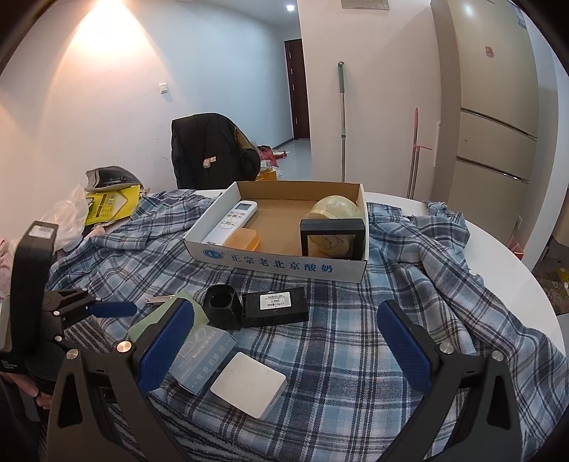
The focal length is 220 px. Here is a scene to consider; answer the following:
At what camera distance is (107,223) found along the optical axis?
416 millimetres

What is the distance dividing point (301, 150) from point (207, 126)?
2504mm

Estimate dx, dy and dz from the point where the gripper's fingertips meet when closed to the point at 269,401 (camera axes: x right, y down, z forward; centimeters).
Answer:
(-1.1, 8.6, 0.0)

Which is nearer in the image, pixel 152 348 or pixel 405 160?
pixel 152 348

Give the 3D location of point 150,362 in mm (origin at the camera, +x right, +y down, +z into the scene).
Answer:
(-50, 47, 61)

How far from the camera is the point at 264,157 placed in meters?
2.529

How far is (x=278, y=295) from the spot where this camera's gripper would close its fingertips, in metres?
0.096

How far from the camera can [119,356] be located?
0.054 metres

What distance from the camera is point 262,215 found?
0.376 metres

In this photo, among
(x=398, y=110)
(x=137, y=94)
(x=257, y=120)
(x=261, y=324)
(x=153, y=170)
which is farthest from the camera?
(x=257, y=120)

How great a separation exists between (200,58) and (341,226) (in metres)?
2.595

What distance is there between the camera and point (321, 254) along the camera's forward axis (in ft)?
0.856

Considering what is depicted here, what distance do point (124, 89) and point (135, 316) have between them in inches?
75.16

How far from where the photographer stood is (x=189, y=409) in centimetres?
13.0

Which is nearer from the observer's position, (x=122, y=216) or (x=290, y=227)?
(x=290, y=227)

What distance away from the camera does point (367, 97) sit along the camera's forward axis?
3.795ft

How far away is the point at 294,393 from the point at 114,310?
0.201 m

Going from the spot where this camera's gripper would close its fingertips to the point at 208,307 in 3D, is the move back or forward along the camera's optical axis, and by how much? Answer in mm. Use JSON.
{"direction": "forward", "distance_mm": 59}

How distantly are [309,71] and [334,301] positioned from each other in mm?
1572

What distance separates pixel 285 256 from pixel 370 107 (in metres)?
1.425

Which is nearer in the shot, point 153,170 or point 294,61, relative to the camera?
point 153,170

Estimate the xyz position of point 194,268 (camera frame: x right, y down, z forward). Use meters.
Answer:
(-0.127, 0.045, 0.292)

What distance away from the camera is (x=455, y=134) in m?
0.747

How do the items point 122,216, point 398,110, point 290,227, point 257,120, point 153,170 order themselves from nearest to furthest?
point 290,227 → point 122,216 → point 398,110 → point 153,170 → point 257,120

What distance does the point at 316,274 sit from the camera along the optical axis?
0.823ft

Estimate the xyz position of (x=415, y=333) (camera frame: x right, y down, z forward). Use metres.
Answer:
(0.055, 0.040, 0.073)

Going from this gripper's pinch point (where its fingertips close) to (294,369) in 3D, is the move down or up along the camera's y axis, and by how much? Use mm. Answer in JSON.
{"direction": "down", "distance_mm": 82}
